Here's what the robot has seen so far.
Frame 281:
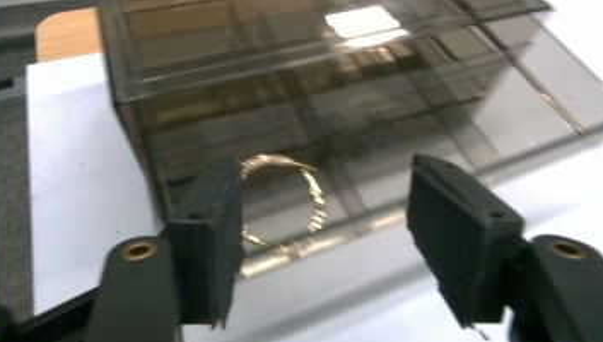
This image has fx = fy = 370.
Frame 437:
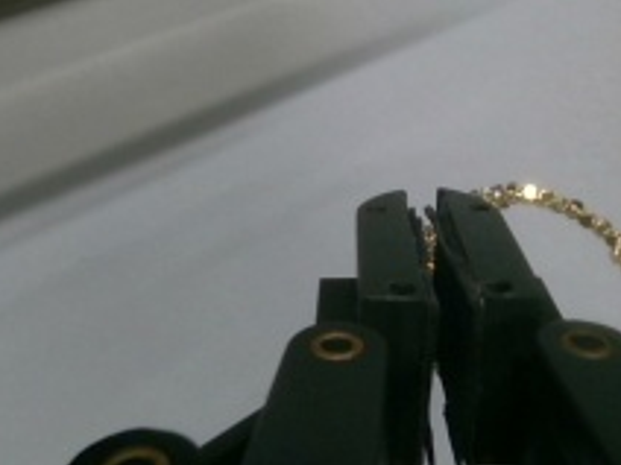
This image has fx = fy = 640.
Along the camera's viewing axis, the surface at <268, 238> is eighteen centimetres out.
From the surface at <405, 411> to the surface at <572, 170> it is fourteen centimetres.
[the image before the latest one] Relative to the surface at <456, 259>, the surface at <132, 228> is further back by fourteen centimetres.
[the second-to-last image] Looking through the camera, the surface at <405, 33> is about nineteen centimetres away.
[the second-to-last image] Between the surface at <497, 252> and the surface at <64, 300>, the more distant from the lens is the surface at <64, 300>.
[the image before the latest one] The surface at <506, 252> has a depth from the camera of seven centimetres.
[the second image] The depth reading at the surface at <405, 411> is eight centimetres.
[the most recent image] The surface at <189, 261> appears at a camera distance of eighteen centimetres.
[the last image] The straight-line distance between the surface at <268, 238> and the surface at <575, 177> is ten centimetres.
